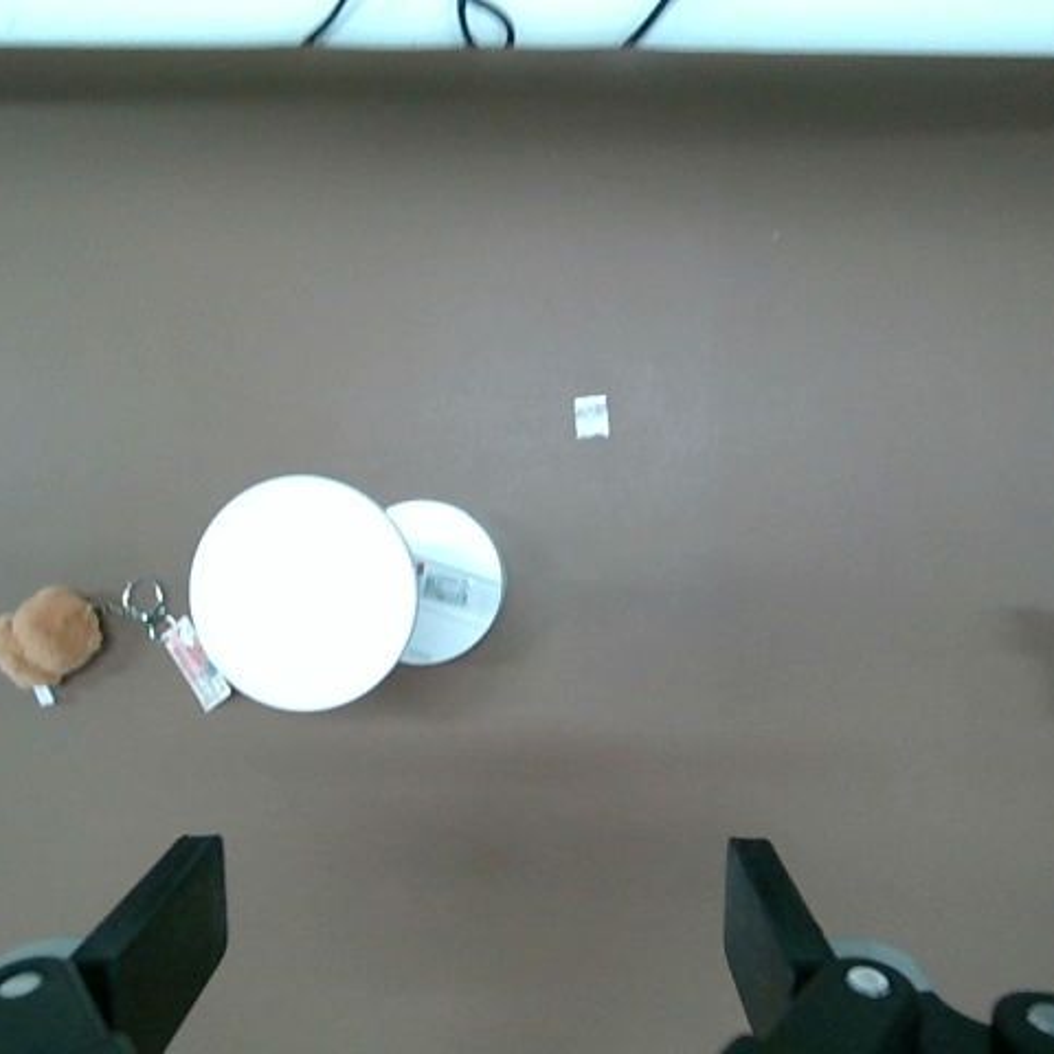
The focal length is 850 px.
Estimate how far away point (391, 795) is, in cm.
64.5
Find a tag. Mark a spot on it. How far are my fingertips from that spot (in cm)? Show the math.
Where the fingertips would meet: at (478, 858), depth ≈ 16.4 cm
Tag: at (176, 637), depth ≈ 65.1 cm
Forward = object depth - fingertip depth = 65.1 - 16.4 = 48.7 cm
Right of the fingertips ≈ -26.2 cm
Down from the fingertips ≈ 1.5 cm
Total distance = √(forward² + right² + down²) = √(48.7² + (-26.2)² + 1.5²) = 55.3 cm
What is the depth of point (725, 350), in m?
0.635
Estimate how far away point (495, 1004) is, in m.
0.639
